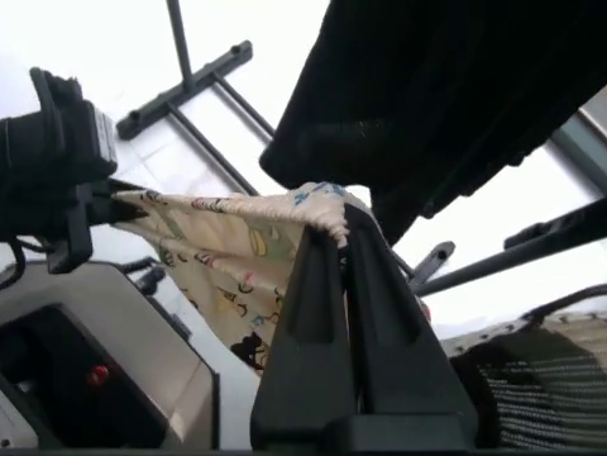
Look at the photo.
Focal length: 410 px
Tell me the distance from the viewpoint to the point at 473,219. [cm] Just the number. -> 101.7
The point at 247,156 or the point at 13,293, farther from camera? -> point at 247,156
Which one is closer to the lens, the point at 577,261 or the point at 583,215, in this image? -> point at 583,215
In this picture, how far from the camera is the point at 76,27? [cm] Just the number. -> 100.4
How far are the point at 577,261 and the point at 247,156 from each other? [cm] Just the number. -> 86.2
Please tell me the depth of the point at 144,113 as seen from the camera. [cm] Just the number. -> 93.2
Length of the straight line joining the point at 76,27 and the point at 144,113? [cm] Just the number. -> 31.7
